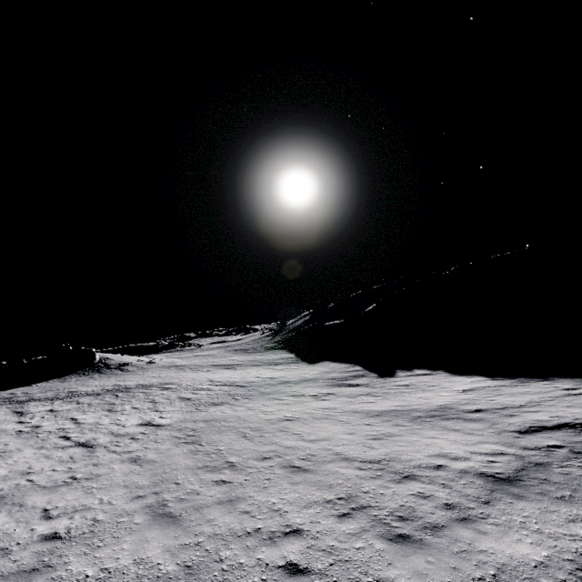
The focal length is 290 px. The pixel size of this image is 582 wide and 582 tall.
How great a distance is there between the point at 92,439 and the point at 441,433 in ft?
51.4

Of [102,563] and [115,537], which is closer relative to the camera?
[102,563]

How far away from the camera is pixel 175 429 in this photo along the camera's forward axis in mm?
14516

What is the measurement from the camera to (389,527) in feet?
21.9

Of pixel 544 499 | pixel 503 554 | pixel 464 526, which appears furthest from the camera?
pixel 544 499

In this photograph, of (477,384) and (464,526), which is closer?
(464,526)

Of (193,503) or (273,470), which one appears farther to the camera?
(273,470)

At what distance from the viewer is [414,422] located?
13.8 m

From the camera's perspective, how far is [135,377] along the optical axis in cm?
3325

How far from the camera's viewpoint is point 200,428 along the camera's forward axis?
47.5 feet

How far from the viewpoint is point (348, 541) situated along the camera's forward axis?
20.7 feet

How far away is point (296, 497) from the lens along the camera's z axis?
807 centimetres

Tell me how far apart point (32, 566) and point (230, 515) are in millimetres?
4044

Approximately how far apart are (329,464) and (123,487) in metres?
6.59

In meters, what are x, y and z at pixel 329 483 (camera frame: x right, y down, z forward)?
(1.16, 5.78, 8.74)

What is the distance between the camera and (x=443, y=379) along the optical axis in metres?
21.3

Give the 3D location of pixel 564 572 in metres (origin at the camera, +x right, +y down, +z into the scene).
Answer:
(4.95, 5.10, 5.27)

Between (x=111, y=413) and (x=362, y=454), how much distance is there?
627 inches

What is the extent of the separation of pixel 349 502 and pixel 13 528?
8486mm

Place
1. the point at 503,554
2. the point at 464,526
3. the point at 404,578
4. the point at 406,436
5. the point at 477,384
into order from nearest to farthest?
1. the point at 404,578
2. the point at 503,554
3. the point at 464,526
4. the point at 406,436
5. the point at 477,384

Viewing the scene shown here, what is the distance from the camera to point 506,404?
48.1ft

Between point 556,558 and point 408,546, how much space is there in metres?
2.68

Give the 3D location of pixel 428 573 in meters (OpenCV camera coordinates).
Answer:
(2.56, 5.25, 5.41)
